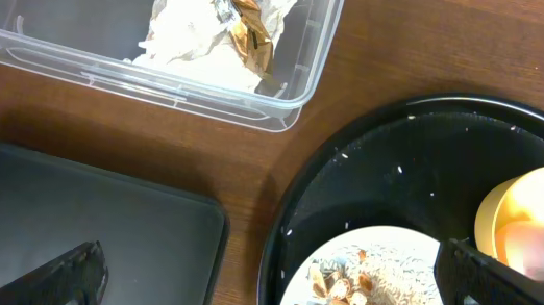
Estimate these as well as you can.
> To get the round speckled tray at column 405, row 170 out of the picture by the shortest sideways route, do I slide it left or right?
right
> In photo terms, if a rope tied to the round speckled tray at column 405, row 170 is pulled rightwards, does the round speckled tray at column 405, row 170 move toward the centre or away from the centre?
away from the centre
